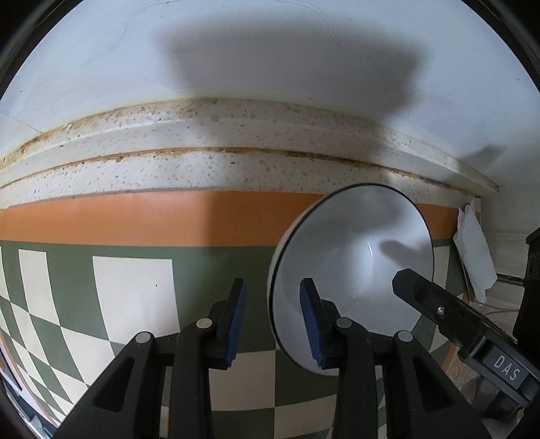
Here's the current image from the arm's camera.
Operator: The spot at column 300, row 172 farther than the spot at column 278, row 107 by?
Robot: 3.5 cm
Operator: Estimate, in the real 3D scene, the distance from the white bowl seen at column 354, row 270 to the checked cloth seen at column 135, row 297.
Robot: 17.4 cm
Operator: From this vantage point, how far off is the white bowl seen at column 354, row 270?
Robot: 14.6 cm
